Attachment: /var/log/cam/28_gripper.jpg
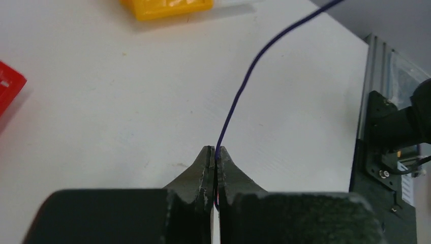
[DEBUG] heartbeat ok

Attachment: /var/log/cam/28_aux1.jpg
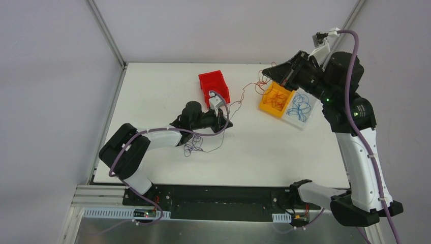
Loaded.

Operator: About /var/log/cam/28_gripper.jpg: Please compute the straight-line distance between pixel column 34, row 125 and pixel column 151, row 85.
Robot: 126 mm.
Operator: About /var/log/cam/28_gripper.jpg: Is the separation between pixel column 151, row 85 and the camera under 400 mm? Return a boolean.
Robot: True
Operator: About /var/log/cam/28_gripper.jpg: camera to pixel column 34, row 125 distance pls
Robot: 215 mm.
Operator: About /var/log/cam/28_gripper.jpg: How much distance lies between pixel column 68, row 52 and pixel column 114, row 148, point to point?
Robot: 129 mm.
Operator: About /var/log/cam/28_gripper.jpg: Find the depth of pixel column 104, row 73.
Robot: 262 mm.
